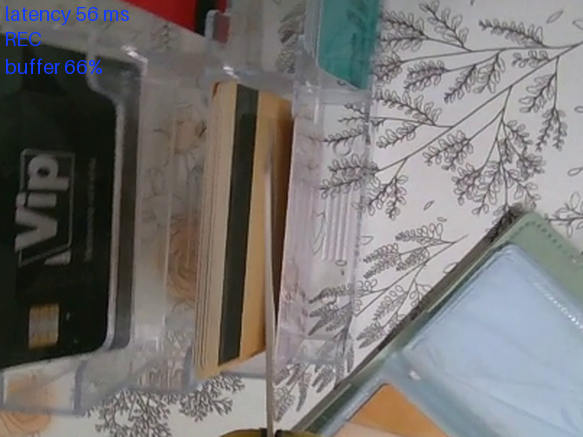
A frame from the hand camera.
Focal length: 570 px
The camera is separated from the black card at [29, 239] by 144 mm.
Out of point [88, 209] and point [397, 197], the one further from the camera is point [397, 197].
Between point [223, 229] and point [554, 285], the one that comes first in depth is point [223, 229].
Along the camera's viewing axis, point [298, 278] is 232 mm out.
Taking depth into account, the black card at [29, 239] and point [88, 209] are 19 mm apart.
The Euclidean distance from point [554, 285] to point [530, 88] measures 78 mm.
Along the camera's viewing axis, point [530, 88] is 229 mm out.
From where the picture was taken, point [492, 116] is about 230 mm away.
